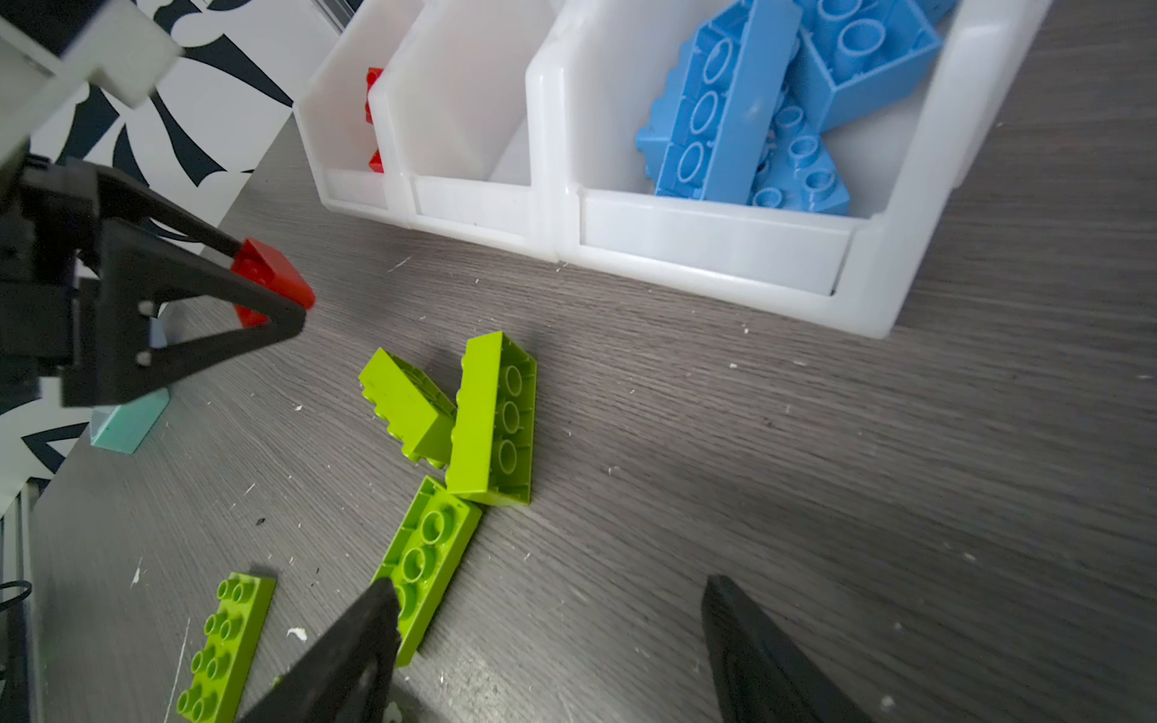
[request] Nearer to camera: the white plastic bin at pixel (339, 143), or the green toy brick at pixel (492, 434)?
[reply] the green toy brick
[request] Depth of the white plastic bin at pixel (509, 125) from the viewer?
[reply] 10.8 in
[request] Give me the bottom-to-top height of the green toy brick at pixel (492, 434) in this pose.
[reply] 1.2 in
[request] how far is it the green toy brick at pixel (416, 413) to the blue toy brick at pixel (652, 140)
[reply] 5.8 in
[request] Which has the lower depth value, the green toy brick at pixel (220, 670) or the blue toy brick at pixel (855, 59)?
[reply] the blue toy brick
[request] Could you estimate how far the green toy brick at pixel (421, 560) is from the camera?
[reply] 7.0 in
